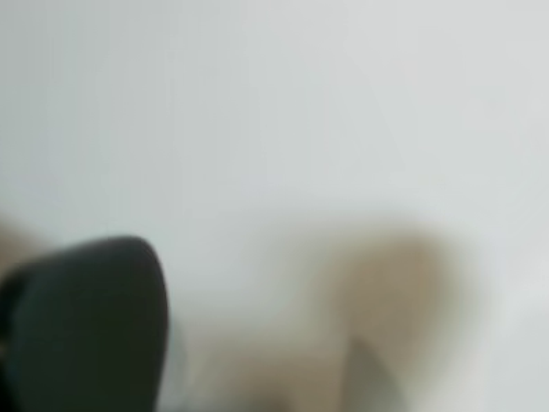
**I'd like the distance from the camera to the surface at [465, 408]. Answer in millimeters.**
167

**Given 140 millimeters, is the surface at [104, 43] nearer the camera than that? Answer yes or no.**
No.

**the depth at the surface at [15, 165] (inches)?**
8.4

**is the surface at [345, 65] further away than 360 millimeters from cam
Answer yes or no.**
No.

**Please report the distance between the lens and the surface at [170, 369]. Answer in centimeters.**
19.5

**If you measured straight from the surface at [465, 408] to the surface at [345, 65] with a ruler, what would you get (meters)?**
0.084

